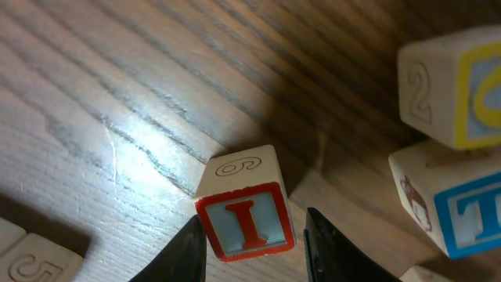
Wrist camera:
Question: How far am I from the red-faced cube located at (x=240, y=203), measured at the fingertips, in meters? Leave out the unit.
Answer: 0.018

